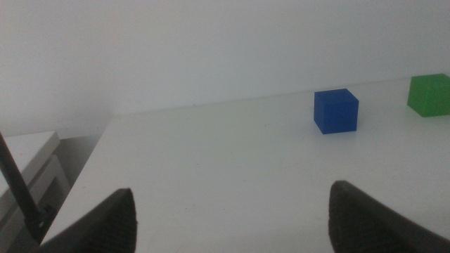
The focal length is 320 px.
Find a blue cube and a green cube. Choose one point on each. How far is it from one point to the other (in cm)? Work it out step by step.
Blue cube: at (335, 111), depth ~ 47.6 cm
Green cube: at (429, 95), depth ~ 48.8 cm
Offset across the image ~ 15.0 cm
Depth offset = 48.8 - 47.6 = 1.2 cm
Straight-line distance = sqrt(offset across the image**2 + depth offset**2) = sqrt(15.0**2 + 1.2**2) = 15.0 cm
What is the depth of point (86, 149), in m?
0.703
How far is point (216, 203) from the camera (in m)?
0.390
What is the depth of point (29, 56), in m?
0.603
